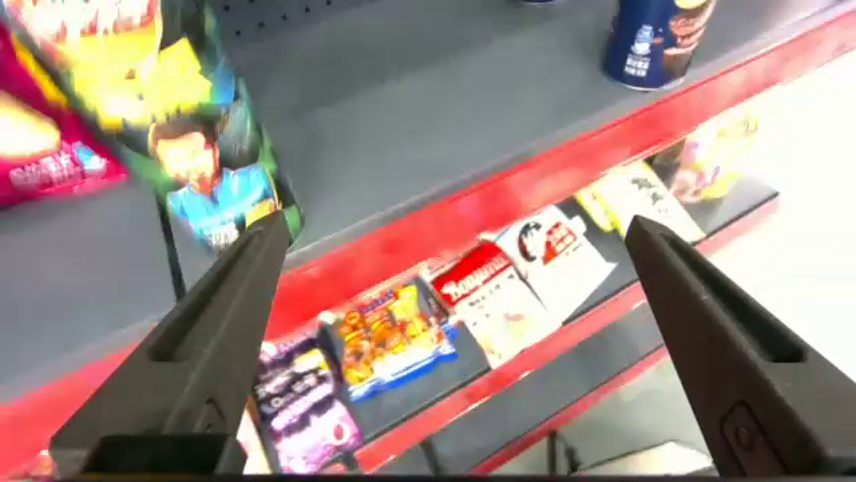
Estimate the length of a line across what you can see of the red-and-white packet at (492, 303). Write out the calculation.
Actual size ≈ 11.1 cm
Edge pixels: (466, 323), (523, 281)
Size in the image = √((523 - 466)² + (323 - 281)²) = 71 px
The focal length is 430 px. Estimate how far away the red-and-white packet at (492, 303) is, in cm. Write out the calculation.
Distance from the camera = focal length × actual size / size in the image = 430 × 11.1 / 71 = 67.2 cm
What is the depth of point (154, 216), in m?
0.30
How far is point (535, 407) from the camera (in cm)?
99.6
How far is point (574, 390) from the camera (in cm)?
101.5
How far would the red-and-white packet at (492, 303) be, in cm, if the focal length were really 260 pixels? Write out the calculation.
Distance from the camera = focal length × actual size / size in the image = 260 × 11.1 / 71 = 40.6 cm
